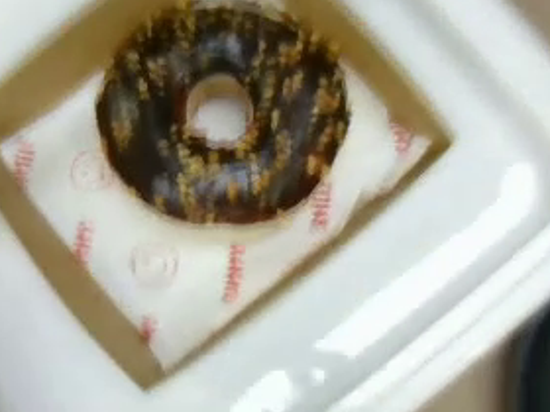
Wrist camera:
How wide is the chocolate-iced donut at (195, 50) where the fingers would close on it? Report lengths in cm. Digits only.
9.1
